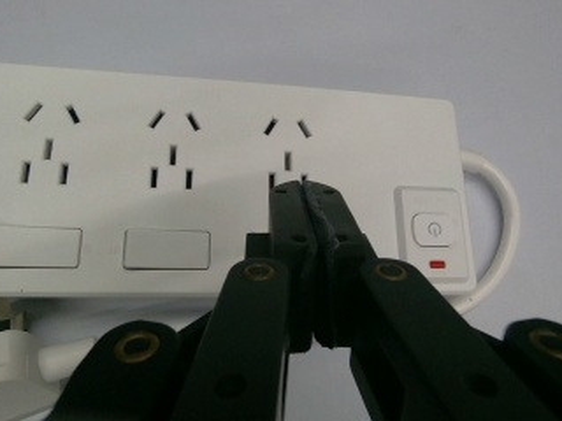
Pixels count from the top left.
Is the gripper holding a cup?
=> No, the gripper isn't holding a cup.
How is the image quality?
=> Slightly soft and grainy, with dim lighting.
Tell me by how much pixel (320, 27) is farther from the camera than the small red light near (434, 264). Measure in centimetres. Roughly is fine.
=> around 5 cm
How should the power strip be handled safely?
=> Keep it dry and don't poke anything metal into its sockets.
Compute the norm of the vector from the white power strip near (169, 176) to pixel (510, 342). Measure in centimetres. Roughly is fine.
=> around 12 cm
